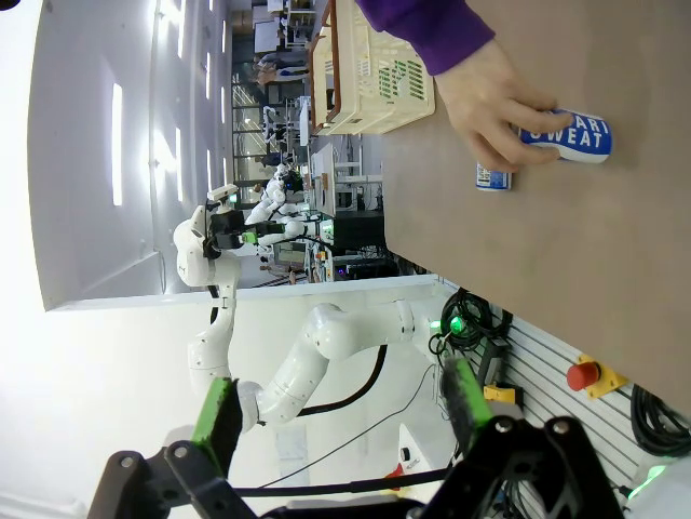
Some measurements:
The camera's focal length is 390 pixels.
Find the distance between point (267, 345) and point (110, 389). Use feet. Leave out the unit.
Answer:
3.2
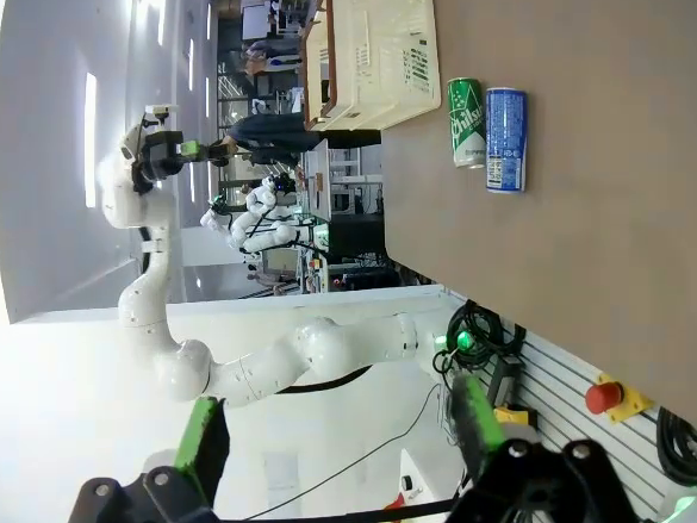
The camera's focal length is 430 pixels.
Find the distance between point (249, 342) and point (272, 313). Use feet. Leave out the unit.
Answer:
0.6
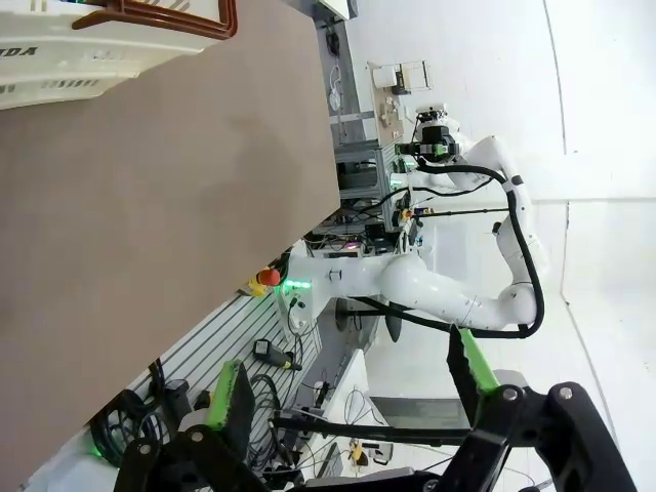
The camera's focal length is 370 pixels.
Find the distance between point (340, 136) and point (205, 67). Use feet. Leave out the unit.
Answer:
9.5
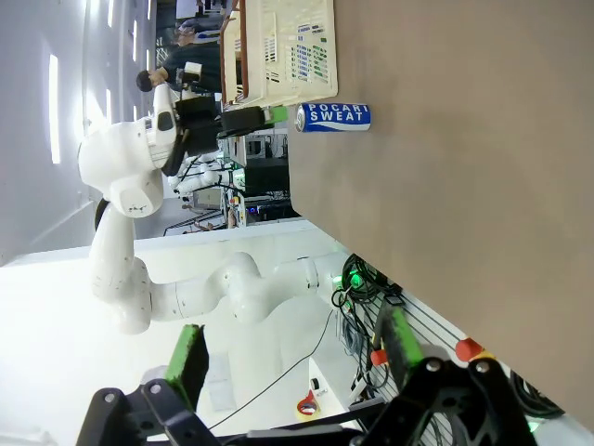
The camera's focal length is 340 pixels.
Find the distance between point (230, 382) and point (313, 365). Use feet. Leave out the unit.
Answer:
4.1
